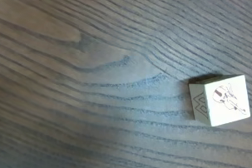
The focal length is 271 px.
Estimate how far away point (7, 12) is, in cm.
19.5
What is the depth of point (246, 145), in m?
0.228
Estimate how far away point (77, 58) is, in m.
0.205
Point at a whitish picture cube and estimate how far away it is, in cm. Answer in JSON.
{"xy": [220, 100], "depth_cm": 18.9}
